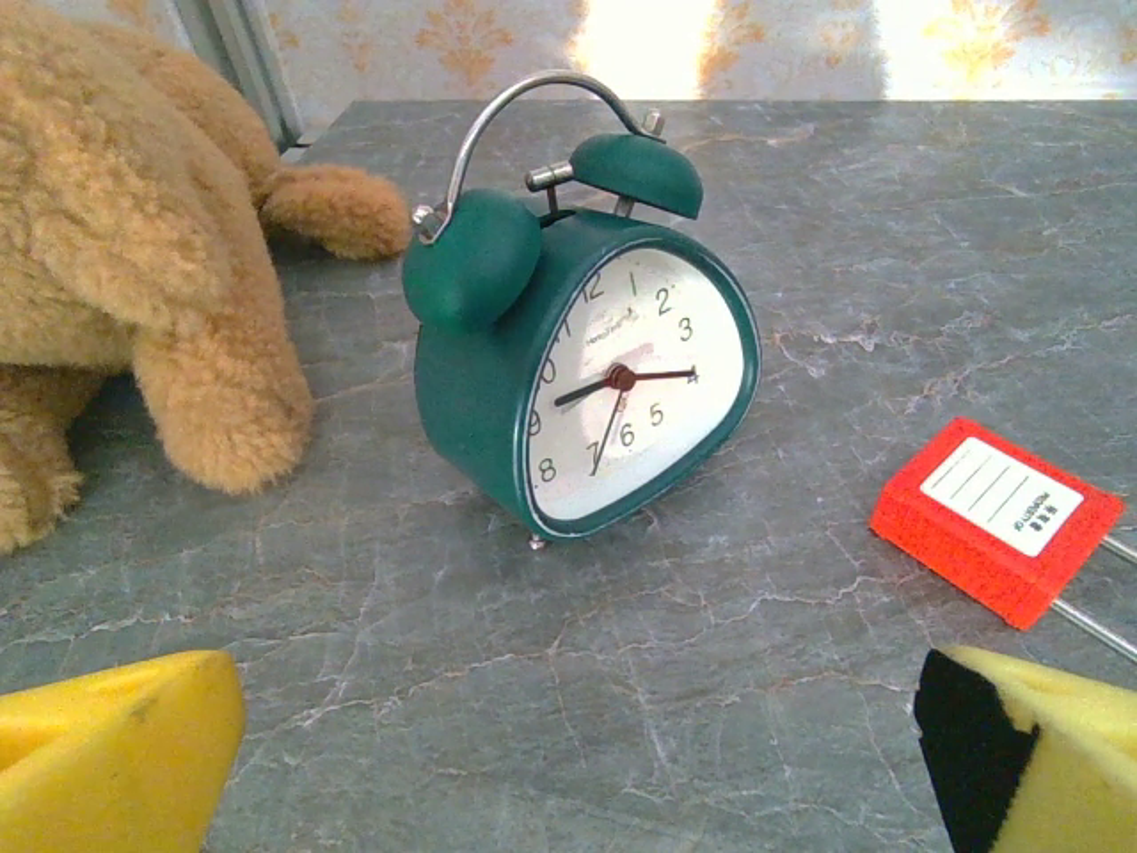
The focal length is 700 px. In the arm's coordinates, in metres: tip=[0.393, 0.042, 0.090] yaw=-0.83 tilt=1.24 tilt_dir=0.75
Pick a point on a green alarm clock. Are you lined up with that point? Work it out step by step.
Green alarm clock: pixel (590, 354)
Where the gripper would land, going straight down: (587, 849)
Error right in the image: about 0.004 m
Error up in the image: about 0.096 m
Image right, in the arm's axes = (cos(yaw), sin(yaw)) = (cos(-0.83), sin(-0.83)) = (0.675, -0.738)
Image up, in the arm's axes = (-sin(yaw), cos(yaw)) = (0.738, 0.675)
Move = error right * image right + error up * image up = 0.004 * (0.675, -0.738) + 0.096 * (0.738, 0.675) = (0.074, 0.062) m
Target = tip + move = (0.393, 0.042) + (0.074, 0.062) = (0.467, 0.104) m
Distance to move = sqrt(0.074^2 + 0.062^2) = 0.097 m
Lined up (within 0.02 m)? 0.097 >= 0.02, so no
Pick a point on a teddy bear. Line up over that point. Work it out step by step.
Teddy bear: pixel (148, 187)
Where the gripper would land, going straight down: (587, 849)
Error right in the image: about -0.105 m
Error up in the image: about 0.123 m
Image right, in the arm's axes = (cos(yaw), sin(yaw)) = (cos(-0.83), sin(-0.83)) = (0.675, -0.738)
Image up, in the arm's axes = (-sin(yaw), cos(yaw)) = (0.738, 0.675)
Move = error right * image right + error up * image up = -0.105 * (0.675, -0.738) + 0.123 * (0.738, 0.675) = (0.020, 0.161) m
Target = tip + move = (0.393, 0.042) + (0.020, 0.161) = (0.413, 0.203) m
Distance to move = sqrt(0.020^2 + 0.161^2) = 0.162 m
Already lined up (within 0.02 m)? 0.162 >= 0.02, so no
